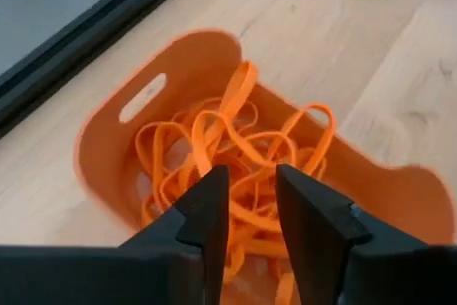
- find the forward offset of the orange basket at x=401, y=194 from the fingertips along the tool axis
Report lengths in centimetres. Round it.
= 4
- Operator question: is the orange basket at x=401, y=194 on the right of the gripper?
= yep
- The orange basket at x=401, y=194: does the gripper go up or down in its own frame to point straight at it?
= down
